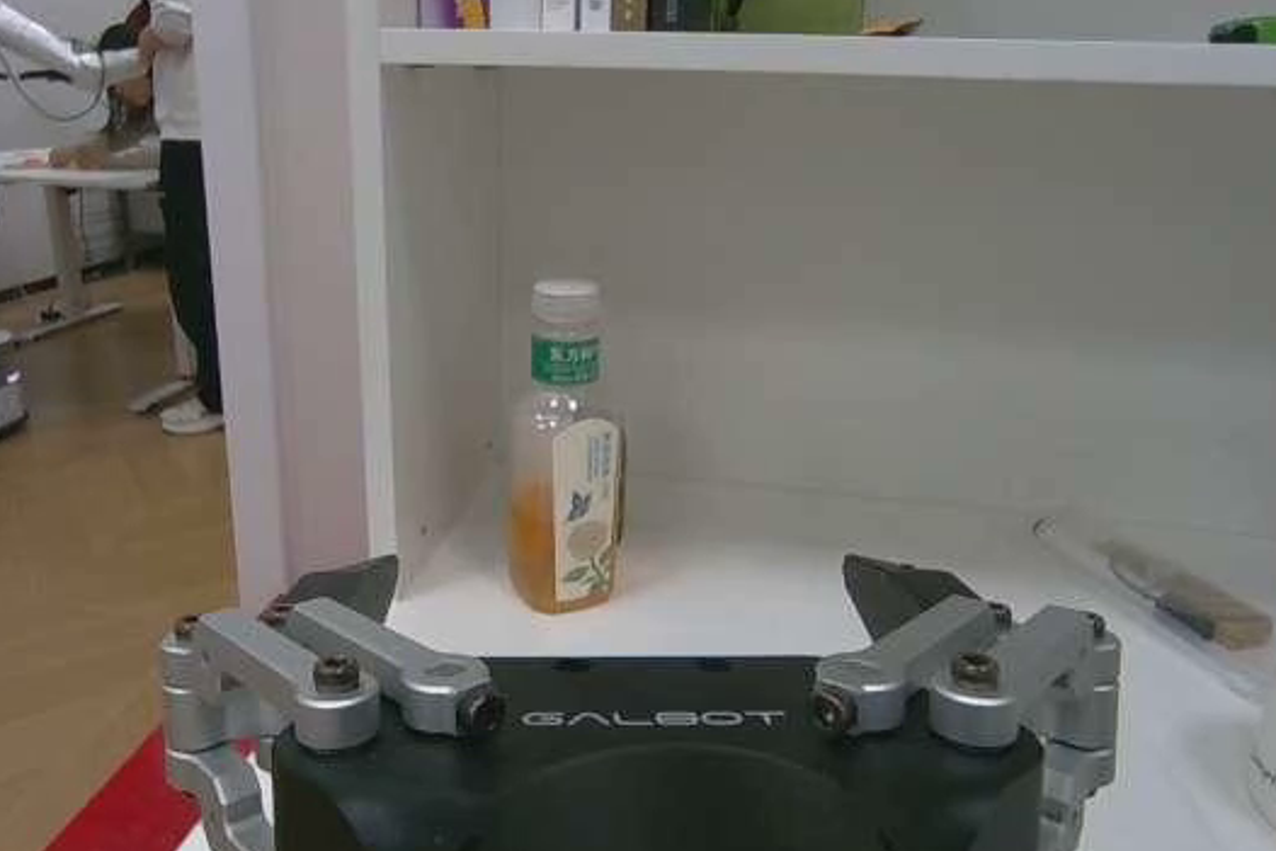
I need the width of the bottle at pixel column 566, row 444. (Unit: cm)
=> 6.8
